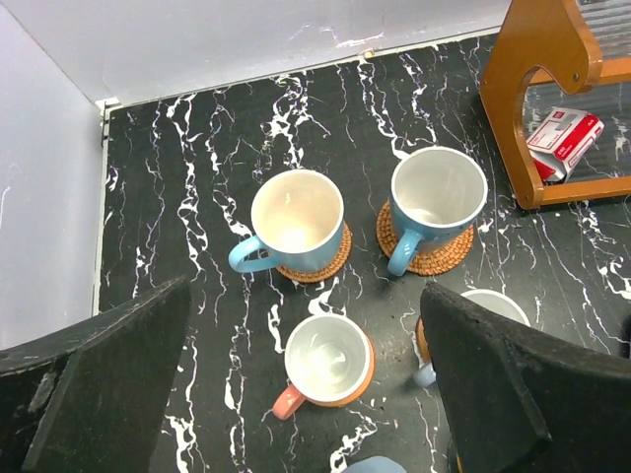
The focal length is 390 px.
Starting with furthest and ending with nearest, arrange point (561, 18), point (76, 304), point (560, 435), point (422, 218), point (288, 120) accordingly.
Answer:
point (288, 120) > point (76, 304) > point (422, 218) > point (561, 18) > point (560, 435)

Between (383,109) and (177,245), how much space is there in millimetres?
317

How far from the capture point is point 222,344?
417mm

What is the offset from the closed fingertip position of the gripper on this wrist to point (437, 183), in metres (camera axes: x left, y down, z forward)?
(-0.128, -0.073, 0.228)

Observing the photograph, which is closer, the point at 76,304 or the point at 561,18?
the point at 561,18

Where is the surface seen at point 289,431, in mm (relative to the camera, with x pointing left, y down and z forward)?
(18, 188, 377)

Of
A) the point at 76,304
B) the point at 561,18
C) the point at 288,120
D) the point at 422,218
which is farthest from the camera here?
the point at 288,120

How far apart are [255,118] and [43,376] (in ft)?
1.644

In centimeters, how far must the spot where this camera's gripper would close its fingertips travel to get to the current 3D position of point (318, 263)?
23.6

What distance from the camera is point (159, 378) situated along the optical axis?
119mm

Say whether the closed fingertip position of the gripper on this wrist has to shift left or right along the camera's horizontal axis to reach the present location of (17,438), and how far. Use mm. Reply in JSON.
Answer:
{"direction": "left", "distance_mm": 47}

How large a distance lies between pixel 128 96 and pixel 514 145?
0.524 metres

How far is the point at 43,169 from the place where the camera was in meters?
0.443

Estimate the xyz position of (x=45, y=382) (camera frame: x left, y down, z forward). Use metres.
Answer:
(0.047, 0.026, 0.069)

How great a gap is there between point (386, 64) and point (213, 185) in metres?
0.296

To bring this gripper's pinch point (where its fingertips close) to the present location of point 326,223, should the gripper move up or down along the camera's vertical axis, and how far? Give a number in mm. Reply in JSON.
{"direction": "up", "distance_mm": 35}

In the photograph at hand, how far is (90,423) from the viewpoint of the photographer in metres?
0.082

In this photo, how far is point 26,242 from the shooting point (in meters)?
0.400

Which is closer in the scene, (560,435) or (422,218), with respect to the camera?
(560,435)

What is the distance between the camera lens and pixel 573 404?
0.204 ft

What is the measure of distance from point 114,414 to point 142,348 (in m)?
0.019

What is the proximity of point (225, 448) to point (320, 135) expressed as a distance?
14.93 inches

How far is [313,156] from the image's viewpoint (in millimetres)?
497

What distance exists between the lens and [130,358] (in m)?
0.100

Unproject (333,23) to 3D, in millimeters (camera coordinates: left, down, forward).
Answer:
(-35, -294, 524)

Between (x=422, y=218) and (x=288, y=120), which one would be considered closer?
(x=422, y=218)

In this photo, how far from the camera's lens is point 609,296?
1.286 ft
